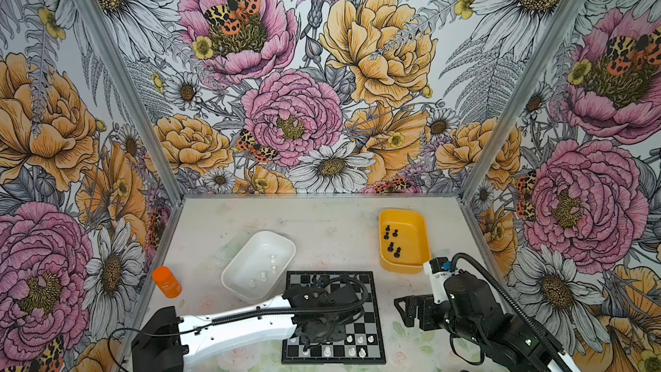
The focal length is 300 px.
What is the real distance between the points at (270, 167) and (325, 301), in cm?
72.3
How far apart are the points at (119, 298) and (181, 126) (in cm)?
59.0
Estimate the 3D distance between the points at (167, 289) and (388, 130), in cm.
89.5
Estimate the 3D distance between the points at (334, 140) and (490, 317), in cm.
77.5
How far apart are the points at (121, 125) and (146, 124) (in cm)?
9.8
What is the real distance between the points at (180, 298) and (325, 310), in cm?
58.0
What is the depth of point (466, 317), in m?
0.527
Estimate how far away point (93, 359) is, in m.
0.789
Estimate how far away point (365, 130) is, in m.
1.065
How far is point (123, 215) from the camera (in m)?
0.930
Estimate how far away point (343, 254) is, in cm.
106.6
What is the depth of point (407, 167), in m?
1.197
